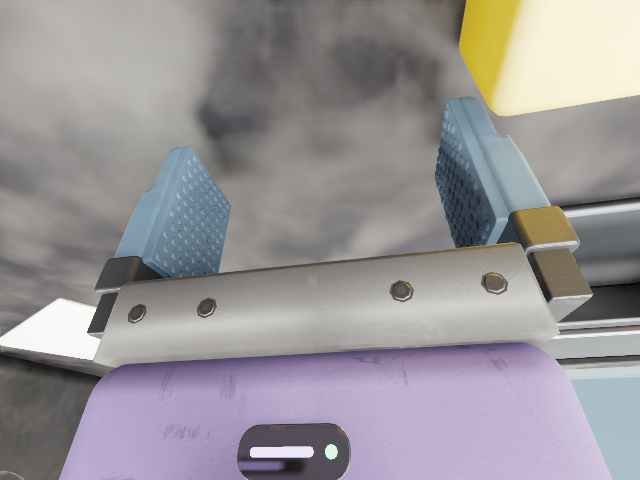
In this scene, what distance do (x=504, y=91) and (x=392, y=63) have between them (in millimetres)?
45

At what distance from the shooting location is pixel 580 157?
5.68 inches

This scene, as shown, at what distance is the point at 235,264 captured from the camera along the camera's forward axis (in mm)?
226

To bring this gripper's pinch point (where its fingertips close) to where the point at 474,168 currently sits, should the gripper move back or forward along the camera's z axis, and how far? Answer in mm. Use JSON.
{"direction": "back", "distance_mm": 41}

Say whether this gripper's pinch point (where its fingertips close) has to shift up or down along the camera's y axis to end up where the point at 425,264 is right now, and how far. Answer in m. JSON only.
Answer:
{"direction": "down", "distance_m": 0.038}

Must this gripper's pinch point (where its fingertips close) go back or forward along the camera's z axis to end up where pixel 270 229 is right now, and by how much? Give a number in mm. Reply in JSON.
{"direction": "forward", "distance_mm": 62}

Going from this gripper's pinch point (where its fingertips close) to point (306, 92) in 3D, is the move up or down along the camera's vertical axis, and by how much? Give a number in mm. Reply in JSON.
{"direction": "up", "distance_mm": 24}

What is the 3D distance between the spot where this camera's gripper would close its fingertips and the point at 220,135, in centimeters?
4.5

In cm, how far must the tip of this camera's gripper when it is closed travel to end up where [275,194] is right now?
4.4

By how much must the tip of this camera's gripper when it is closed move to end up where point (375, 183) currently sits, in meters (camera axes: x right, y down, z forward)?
(0.028, 0.003, 0.030)

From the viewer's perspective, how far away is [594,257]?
0.679 feet

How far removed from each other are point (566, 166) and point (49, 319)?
1.432 ft

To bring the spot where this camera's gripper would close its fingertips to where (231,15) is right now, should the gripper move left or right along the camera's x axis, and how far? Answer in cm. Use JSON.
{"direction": "left", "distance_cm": 2.7}

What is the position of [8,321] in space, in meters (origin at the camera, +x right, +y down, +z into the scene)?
(-0.327, 0.086, 0.322)

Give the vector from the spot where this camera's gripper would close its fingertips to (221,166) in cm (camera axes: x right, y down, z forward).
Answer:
(-4.7, -0.3, 1.9)

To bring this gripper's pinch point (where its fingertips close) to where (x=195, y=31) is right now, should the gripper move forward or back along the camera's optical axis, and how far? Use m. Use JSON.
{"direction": "back", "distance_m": 0.029}

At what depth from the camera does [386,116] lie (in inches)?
4.93

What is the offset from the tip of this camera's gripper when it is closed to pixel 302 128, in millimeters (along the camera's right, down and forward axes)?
(-7, -15, 2)

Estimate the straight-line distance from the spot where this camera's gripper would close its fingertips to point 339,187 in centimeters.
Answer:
3.4

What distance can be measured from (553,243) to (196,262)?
0.11 metres
